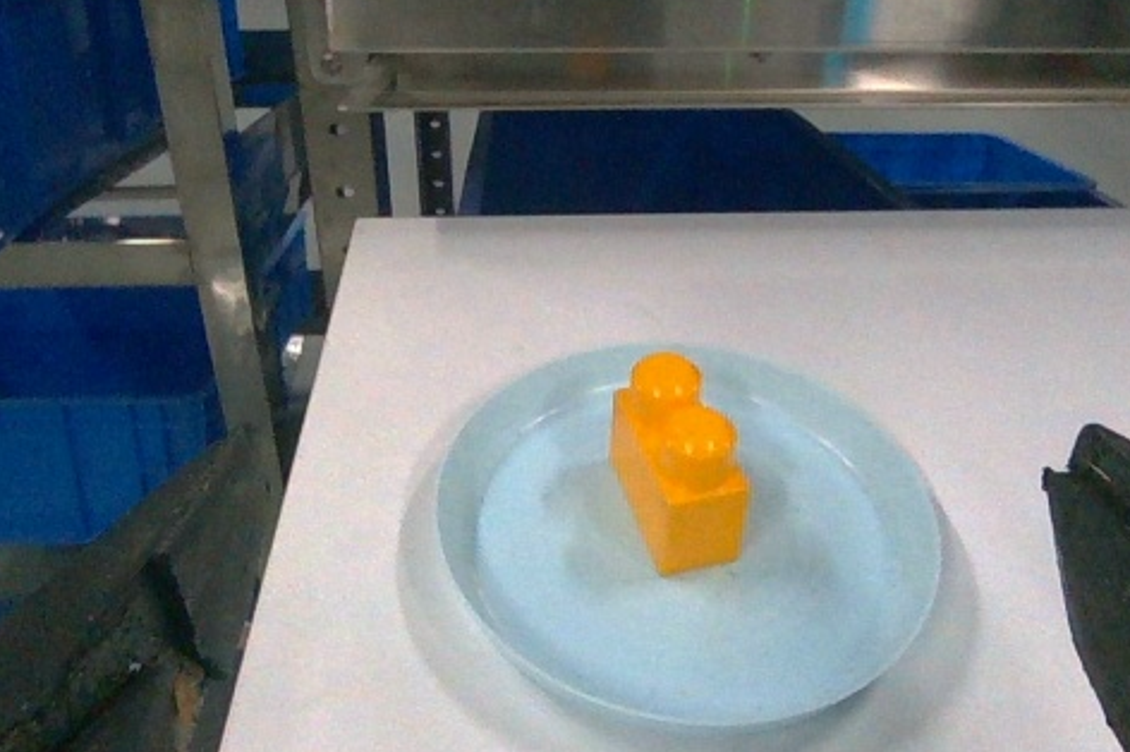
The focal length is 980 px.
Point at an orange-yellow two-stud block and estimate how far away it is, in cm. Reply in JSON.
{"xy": [681, 475], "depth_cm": 32.9}
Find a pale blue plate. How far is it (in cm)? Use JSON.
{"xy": [755, 643], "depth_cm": 32.3}
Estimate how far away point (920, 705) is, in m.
0.305
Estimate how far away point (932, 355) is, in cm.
46.9
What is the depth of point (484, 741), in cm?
29.4
